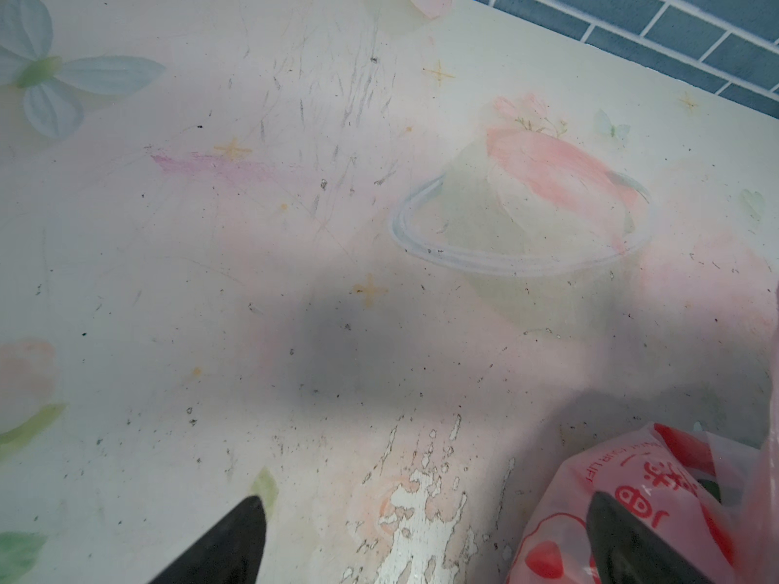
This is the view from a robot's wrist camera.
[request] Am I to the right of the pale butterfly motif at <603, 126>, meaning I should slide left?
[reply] no
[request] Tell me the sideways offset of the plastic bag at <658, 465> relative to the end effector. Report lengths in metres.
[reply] right by 0.130 metres
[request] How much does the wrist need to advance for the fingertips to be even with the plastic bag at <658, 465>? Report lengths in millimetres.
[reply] 65 millimetres
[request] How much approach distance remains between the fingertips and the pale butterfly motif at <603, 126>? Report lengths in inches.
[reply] 13.5 inches
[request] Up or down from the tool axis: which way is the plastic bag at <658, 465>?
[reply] down
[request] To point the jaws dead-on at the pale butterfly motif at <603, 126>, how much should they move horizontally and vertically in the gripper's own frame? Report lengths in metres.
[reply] right by 0.195 metres and up by 0.097 metres
